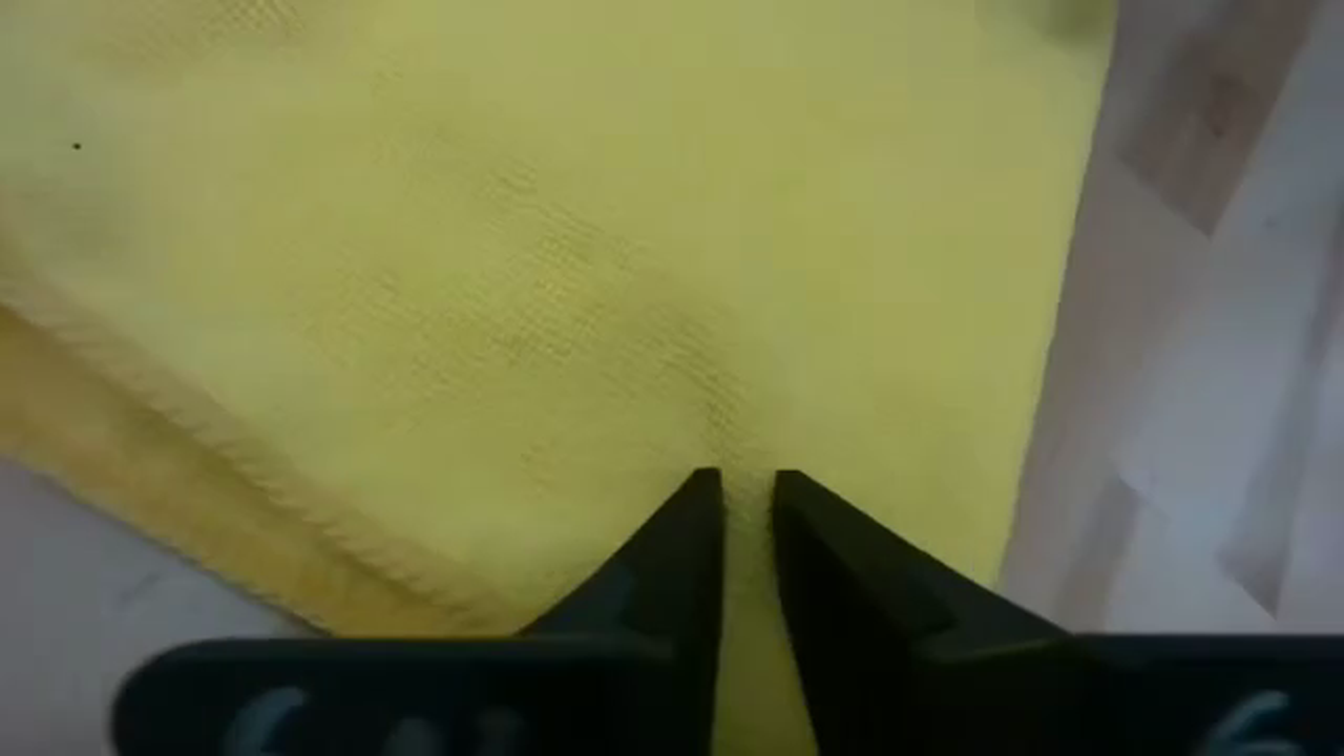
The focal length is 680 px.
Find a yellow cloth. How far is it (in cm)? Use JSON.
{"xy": [511, 255], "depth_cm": 11.1}
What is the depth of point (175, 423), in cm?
8.9
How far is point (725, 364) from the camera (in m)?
0.113
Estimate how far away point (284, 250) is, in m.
0.102
